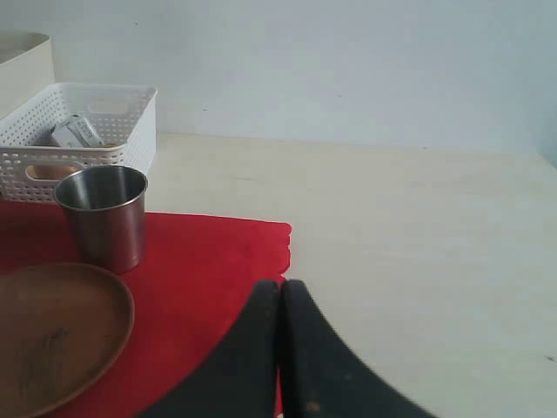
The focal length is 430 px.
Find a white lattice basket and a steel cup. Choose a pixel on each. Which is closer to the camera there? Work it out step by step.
White lattice basket: pixel (137, 139), depth ≈ 50.2 cm
Steel cup: pixel (105, 213), depth ≈ 35.2 cm
Comparison: 35.2 < 50.2
Closer to the camera: steel cup
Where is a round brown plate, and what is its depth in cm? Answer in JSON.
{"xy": [53, 334], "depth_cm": 33.0}
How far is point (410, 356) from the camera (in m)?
0.34
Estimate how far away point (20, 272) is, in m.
0.37
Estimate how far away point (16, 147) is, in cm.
42.6
